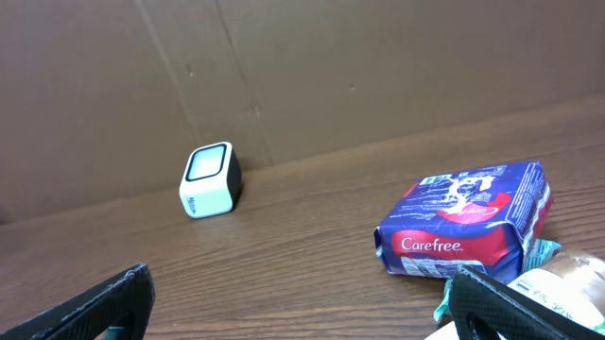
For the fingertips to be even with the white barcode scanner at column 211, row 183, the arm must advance 39 centimeters.
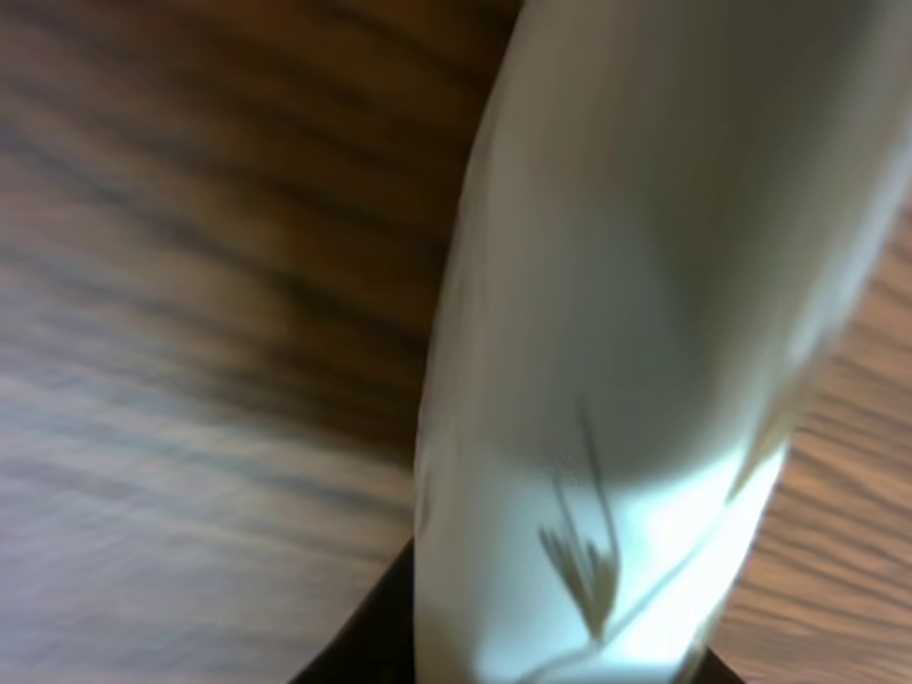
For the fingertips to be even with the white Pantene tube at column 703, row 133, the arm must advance 1 centimeter.
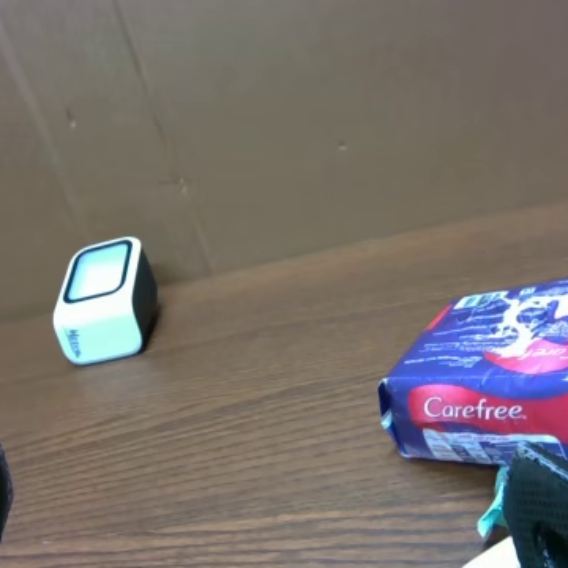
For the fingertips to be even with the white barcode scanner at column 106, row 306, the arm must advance 39 centimeters.
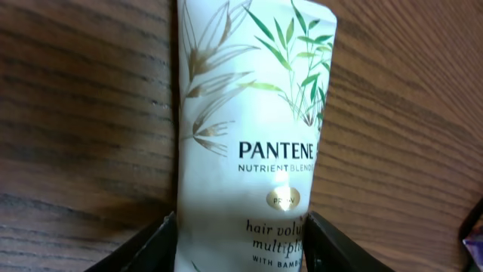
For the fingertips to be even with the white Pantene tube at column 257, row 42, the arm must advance 1 centimeter.
